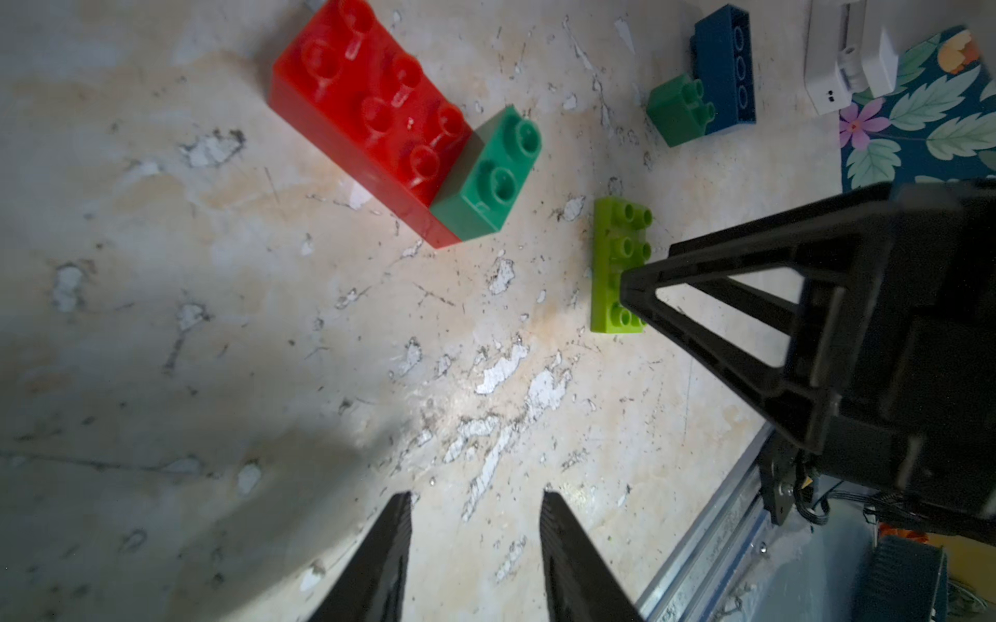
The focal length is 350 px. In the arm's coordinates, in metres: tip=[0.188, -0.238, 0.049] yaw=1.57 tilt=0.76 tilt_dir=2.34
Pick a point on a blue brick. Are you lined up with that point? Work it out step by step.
Blue brick: pixel (724, 71)
Going straight down, the gripper lands at: (421, 462)
Gap right in the image ~ 0.195 m
Gap up in the image ~ 0.197 m
Image right, in the arm's axes = (cos(yaw), sin(yaw)) = (cos(1.57), sin(1.57)) = (0.001, 1.000)
Image up, in the arm's axes = (-sin(yaw), cos(yaw)) = (-1.000, 0.001)
Move = gap right * image right + gap up * image up = 0.195 * (0.001, 1.000) + 0.197 * (-1.000, 0.001) = (-0.197, 0.195) m
Target = tip + move = (0.188, -0.238) + (-0.197, 0.195) = (-0.009, -0.043) m
Length of the move = sqrt((-0.197)**2 + 0.195**2) = 0.277 m
Lined up (within 0.02 m)? 0.277 >= 0.02, so no
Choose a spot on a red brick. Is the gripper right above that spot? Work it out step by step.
Red brick: pixel (367, 107)
Going straight down, the gripper lands at: (421, 462)
Gap right in the image ~ -0.028 m
Gap up in the image ~ 0.102 m
Image right, in the arm's axes = (cos(yaw), sin(yaw)) = (cos(1.57), sin(1.57)) = (0.001, 1.000)
Image up, in the arm's axes = (-sin(yaw), cos(yaw)) = (-1.000, 0.001)
Move = gap right * image right + gap up * image up = -0.028 * (0.001, 1.000) + 0.102 * (-1.000, 0.001) = (-0.102, -0.028) m
Target = tip + move = (0.188, -0.238) + (-0.102, -0.028) = (0.086, -0.266) m
Length of the move = sqrt((-0.102)**2 + (-0.028)**2) = 0.106 m
Lined up (within 0.02 m)? 0.106 >= 0.02, so no
